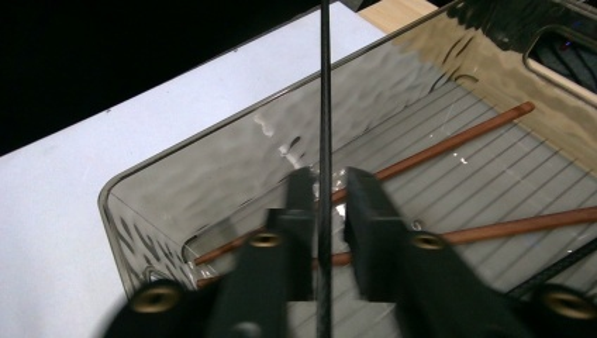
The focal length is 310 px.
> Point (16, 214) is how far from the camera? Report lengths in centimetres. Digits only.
21.9
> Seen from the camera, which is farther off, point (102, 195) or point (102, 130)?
point (102, 130)
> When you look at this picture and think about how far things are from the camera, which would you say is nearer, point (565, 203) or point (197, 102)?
point (565, 203)
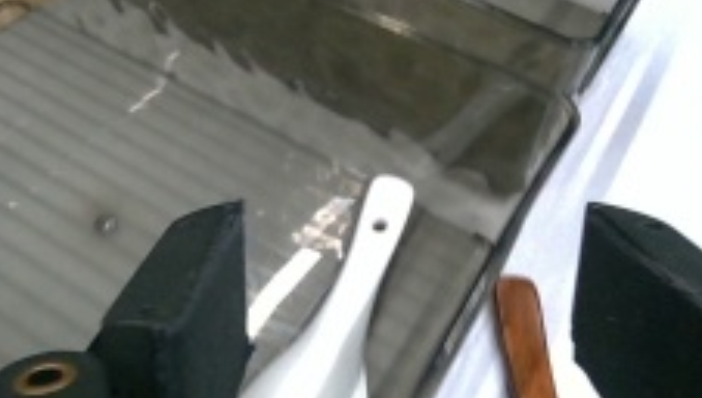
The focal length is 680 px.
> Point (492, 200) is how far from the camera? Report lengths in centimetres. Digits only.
25.0
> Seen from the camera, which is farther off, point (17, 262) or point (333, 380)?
point (17, 262)
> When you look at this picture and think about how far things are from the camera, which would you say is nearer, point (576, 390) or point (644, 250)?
point (644, 250)
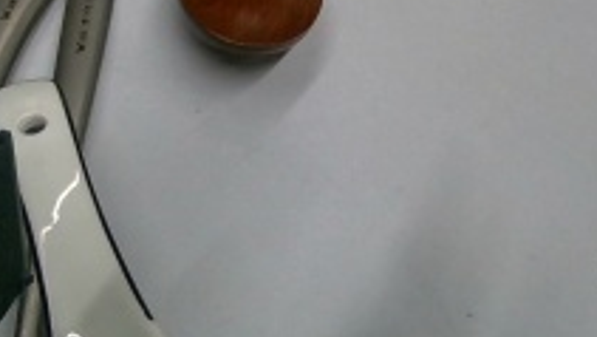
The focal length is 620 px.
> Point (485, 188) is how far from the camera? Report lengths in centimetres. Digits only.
16.1
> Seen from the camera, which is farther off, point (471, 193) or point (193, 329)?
point (471, 193)
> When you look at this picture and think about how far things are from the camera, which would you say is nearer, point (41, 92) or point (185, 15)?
point (41, 92)
